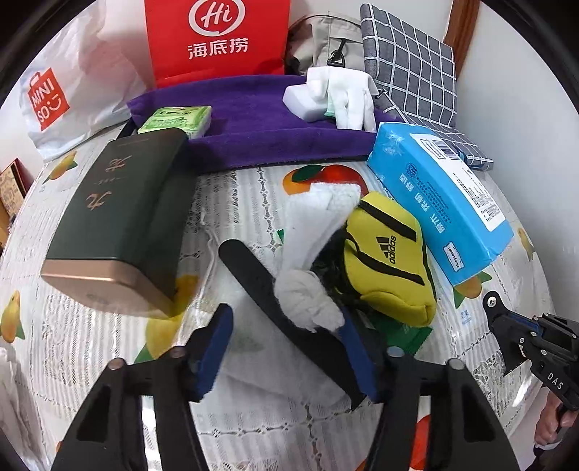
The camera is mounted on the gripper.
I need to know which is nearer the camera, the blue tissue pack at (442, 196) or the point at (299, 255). point at (299, 255)
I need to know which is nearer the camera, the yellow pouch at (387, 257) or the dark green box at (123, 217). dark green box
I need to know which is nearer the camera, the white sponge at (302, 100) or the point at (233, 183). point at (233, 183)
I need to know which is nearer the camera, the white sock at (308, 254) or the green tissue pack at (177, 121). white sock
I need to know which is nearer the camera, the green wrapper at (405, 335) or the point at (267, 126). green wrapper at (405, 335)
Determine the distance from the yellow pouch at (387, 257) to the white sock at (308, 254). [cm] 5.4
